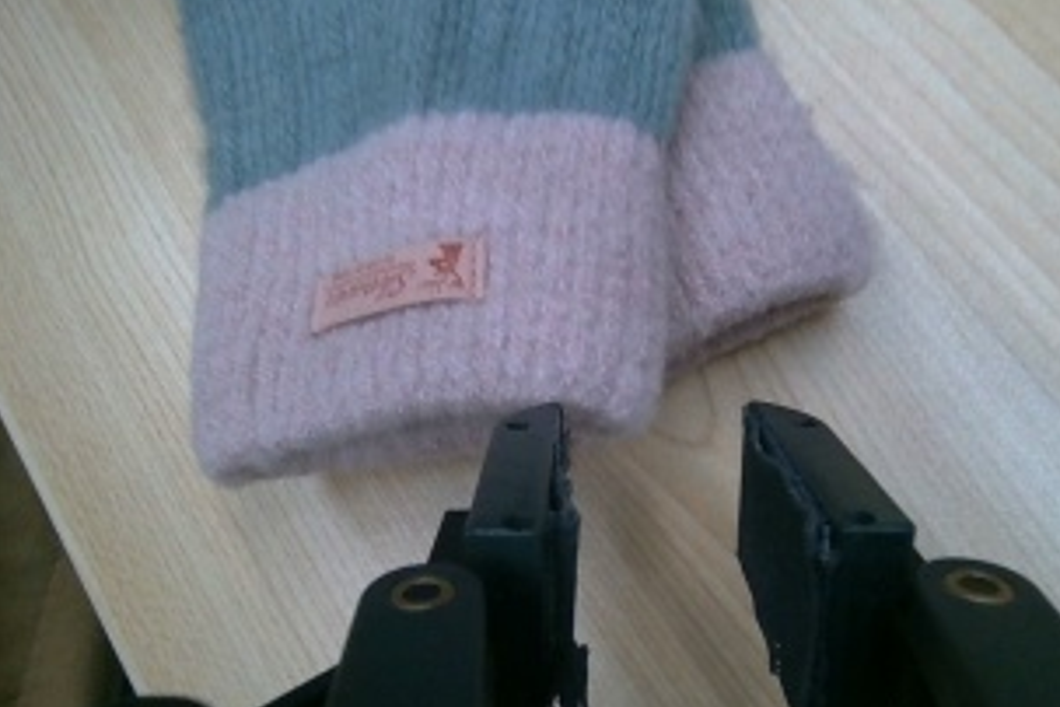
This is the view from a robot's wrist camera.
The thick pink ribbed cuff seen at (386,386) length? Measure in centimetres.
Answer:
Approximately 8.1 cm.
Tell me if the thick pink ribbed cuff seen at (386,386) is wider than 10 cm. (Y/N)
Answer:
N
